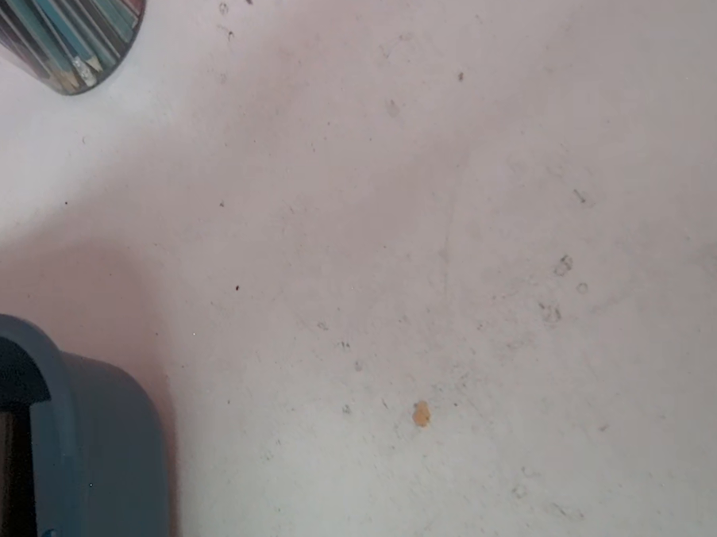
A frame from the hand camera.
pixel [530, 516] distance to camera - 6.8 in
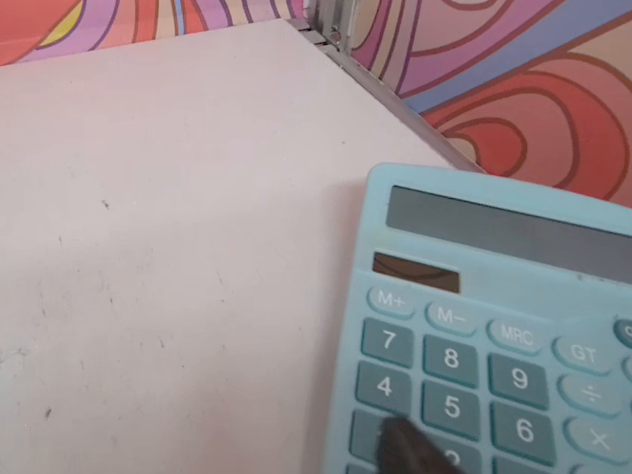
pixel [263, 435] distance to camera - 7.8 in
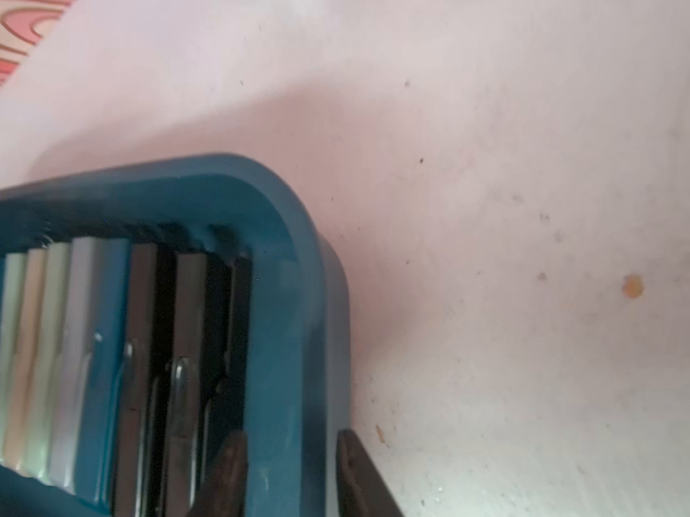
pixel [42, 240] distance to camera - 8.8 in
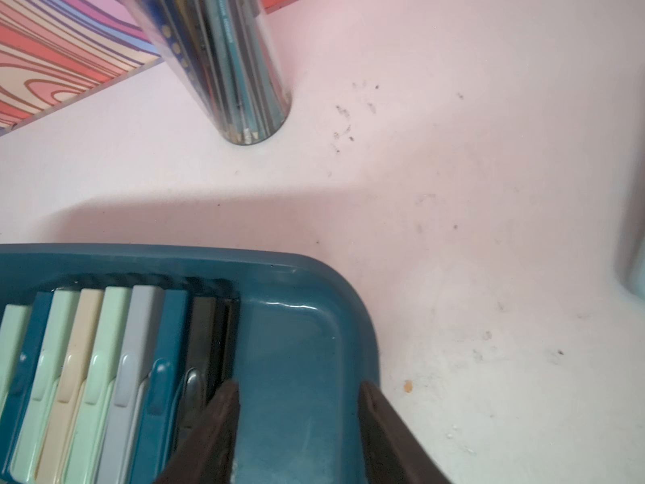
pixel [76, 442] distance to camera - 7.2 in
